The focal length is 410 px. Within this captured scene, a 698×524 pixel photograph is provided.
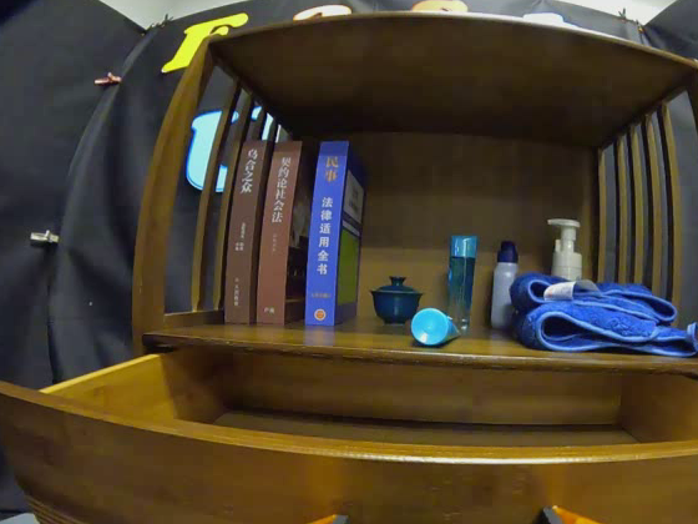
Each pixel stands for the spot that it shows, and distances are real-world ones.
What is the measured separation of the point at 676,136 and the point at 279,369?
1148 mm

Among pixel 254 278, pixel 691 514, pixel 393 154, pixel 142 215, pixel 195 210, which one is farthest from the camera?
pixel 195 210

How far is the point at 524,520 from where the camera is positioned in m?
0.11

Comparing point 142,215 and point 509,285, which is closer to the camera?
point 142,215

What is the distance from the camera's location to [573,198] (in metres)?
0.60

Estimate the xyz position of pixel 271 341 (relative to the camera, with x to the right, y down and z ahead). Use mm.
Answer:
(-64, 70, 320)

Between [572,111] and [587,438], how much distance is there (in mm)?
498

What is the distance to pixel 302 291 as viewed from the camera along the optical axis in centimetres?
54.6

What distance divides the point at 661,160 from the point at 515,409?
40.9 centimetres

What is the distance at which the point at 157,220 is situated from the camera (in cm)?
35.6

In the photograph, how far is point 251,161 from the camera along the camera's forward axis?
502 millimetres

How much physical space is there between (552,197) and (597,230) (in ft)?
0.31

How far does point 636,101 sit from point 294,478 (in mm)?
577

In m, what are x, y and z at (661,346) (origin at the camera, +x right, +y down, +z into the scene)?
(0.282, 0.075, 0.286)

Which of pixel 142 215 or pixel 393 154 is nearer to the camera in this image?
pixel 142 215

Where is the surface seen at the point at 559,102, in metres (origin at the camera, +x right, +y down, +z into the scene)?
(0.261, -0.269, 0.471)

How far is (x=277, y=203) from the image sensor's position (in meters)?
0.51

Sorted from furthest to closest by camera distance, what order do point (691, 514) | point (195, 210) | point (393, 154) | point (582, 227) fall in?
point (195, 210)
point (393, 154)
point (582, 227)
point (691, 514)

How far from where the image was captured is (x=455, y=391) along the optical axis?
411 mm

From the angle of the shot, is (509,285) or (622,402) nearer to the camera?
(622,402)

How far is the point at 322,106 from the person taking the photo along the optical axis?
0.59 m

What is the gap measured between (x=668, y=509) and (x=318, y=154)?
55.9 cm

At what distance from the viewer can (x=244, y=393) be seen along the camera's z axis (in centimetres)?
46.4
